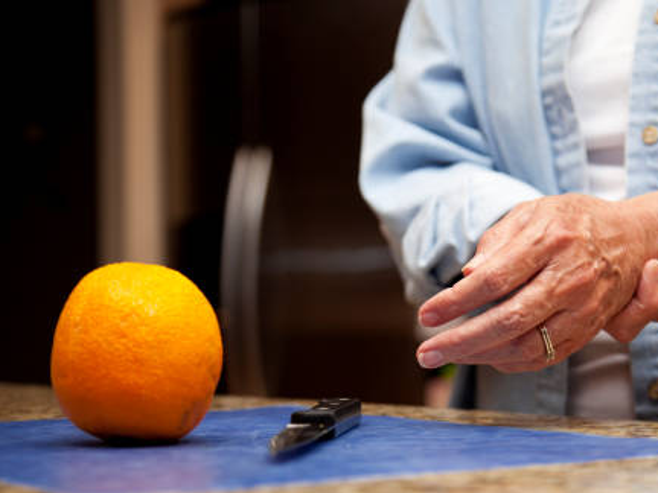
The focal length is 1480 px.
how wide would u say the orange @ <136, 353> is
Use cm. roughly 8.2 cm
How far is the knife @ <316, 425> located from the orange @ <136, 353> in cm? roughly 9.3 cm
